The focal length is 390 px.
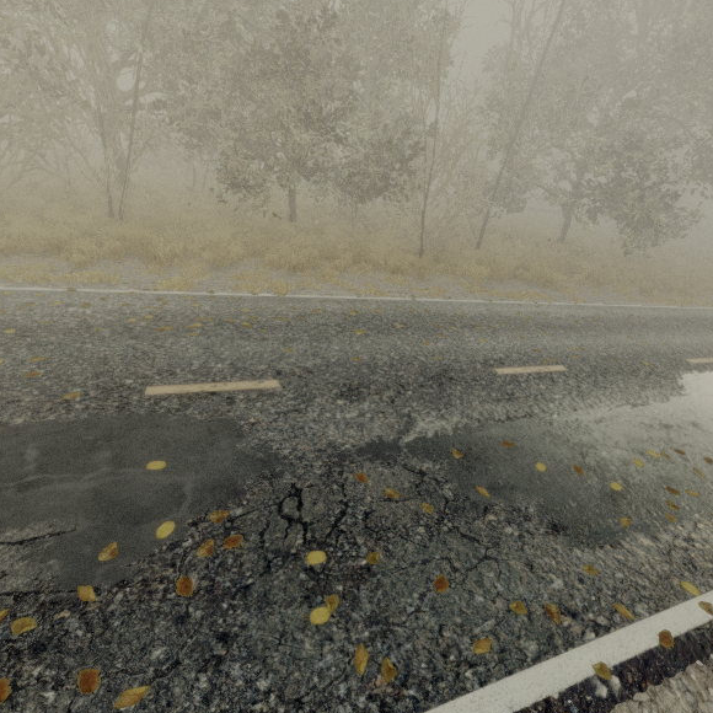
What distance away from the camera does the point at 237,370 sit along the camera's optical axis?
5255mm

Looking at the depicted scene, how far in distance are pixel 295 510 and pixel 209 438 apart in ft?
4.10

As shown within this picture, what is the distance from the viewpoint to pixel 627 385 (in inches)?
258

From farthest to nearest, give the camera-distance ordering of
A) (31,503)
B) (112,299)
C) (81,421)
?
(112,299)
(81,421)
(31,503)

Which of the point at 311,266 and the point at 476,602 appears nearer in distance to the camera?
the point at 476,602

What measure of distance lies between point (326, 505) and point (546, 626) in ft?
6.33

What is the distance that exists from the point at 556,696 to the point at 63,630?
315 cm

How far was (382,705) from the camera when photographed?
2374 millimetres

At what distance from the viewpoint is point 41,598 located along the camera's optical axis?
2611mm

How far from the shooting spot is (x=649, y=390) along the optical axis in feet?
21.4

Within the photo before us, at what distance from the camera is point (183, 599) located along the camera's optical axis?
107 inches

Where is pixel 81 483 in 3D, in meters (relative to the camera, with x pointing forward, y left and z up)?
(3.38, 2.29, -1.06)

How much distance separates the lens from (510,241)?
19432mm

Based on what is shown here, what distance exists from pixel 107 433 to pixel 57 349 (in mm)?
1996

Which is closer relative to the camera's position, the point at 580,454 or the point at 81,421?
the point at 81,421

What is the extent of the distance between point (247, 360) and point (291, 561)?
3.07m

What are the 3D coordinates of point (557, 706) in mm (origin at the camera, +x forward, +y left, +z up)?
(2510, -1304, -2263)

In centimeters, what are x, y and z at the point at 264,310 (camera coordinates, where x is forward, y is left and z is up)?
(736, 169, 86)

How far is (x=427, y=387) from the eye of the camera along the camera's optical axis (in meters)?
5.54

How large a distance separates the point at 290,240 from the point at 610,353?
30.2 ft

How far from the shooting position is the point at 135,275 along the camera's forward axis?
8.59m

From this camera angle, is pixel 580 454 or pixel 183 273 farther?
pixel 183 273

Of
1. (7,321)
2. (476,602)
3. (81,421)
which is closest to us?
(476,602)
